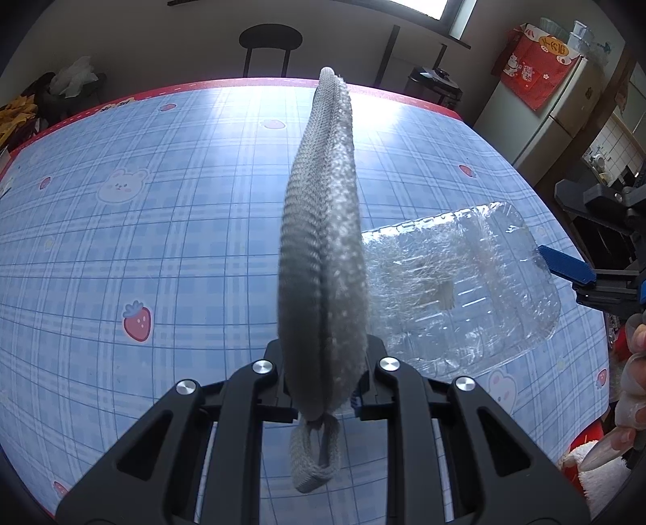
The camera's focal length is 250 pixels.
* **the blue checked tablecloth seen at [162, 226] / the spot at pixel [460, 154] distance:** 15.6 in.
* **the spot at pixel [186, 410] depth value:** 2.1 in.
* **nearer item, the spot at pixel [366, 204] vs the blue checked tablecloth seen at [162, 226]:** The blue checked tablecloth seen at [162, 226].
